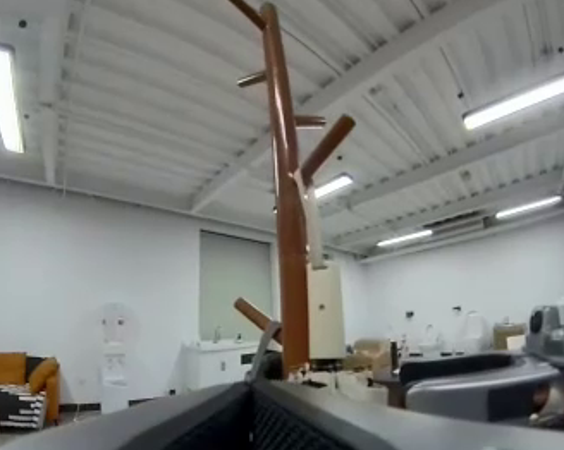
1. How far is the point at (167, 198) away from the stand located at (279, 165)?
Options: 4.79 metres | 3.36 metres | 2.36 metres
3.36 metres
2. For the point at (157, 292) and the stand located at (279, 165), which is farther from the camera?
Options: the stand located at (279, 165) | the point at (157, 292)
the point at (157, 292)
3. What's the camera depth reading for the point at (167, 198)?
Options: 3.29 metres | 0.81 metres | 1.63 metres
3.29 metres
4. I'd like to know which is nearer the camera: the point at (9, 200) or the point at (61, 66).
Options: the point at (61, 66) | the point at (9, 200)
the point at (61, 66)
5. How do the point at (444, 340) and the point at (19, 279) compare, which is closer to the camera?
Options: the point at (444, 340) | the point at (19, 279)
the point at (19, 279)
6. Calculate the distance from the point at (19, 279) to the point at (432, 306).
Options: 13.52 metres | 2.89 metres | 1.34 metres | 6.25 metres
6.25 metres
